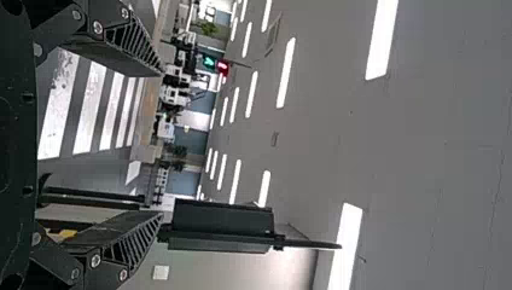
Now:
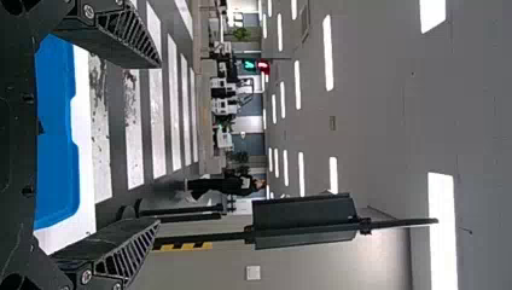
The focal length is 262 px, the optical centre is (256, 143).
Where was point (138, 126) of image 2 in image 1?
[67, 92]
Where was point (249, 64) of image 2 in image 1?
[209, 61]
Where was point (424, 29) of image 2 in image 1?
[368, 76]
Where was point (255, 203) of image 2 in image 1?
[178, 202]
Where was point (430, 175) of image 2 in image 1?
[345, 205]
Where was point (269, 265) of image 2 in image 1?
[179, 266]
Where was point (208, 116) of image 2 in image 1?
[154, 101]
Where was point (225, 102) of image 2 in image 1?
[175, 91]
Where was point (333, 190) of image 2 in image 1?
[261, 203]
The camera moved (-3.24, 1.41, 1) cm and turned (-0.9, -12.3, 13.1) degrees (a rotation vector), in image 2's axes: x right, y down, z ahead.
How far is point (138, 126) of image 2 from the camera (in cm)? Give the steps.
Same point in image 1: (67, 92)
Lens distortion: small
With the camera's turn undone = (67, 92) rotated by (0.9, 12.3, -13.1) degrees = (135, 127)
Parallax in x = 135 − 138 = -3 px, too small to triangulate
Estimated depth ≈ 260.8 cm
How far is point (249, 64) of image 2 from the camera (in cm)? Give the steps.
Same point in image 1: (209, 61)
Lens distortion: small
With the camera's turn undone = (209, 61) rotated by (0.9, 12.3, -13.1) degrees = (248, 65)
Parallax in x = 248 − 249 = -1 px, too small to triangulate
Estimated depth ≈ 751.2 cm
